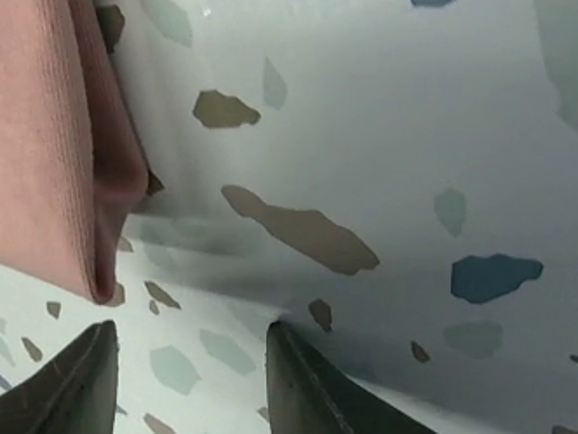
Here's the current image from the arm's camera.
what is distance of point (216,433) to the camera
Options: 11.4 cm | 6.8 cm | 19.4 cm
19.4 cm

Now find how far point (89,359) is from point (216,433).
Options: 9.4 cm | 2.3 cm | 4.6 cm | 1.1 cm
9.4 cm

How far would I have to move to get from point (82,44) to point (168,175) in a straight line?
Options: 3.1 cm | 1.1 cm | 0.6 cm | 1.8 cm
3.1 cm

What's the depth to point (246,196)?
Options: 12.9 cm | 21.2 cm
12.9 cm

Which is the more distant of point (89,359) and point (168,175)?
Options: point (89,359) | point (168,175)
point (168,175)

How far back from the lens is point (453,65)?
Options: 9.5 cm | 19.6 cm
9.5 cm

